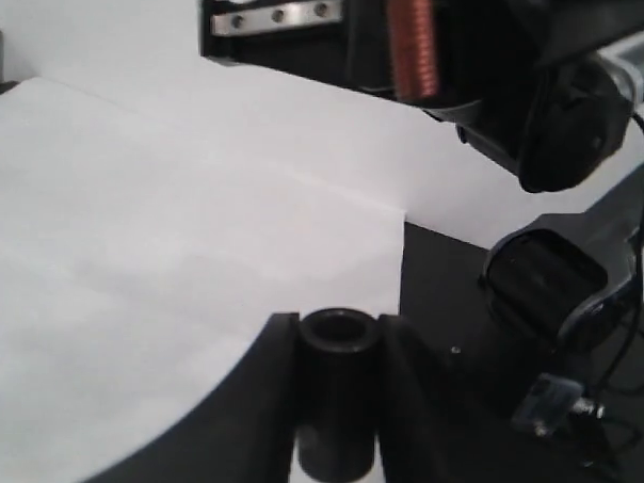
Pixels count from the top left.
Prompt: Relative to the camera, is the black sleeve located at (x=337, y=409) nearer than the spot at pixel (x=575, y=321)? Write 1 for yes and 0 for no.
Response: 1

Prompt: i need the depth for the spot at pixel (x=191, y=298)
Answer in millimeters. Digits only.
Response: 492

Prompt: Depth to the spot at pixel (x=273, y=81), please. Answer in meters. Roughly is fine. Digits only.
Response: 0.66

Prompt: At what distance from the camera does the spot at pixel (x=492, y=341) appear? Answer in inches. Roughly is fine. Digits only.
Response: 19

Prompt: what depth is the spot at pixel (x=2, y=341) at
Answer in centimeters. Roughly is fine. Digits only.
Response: 40

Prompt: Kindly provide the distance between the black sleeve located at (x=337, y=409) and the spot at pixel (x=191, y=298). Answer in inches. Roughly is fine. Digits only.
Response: 16

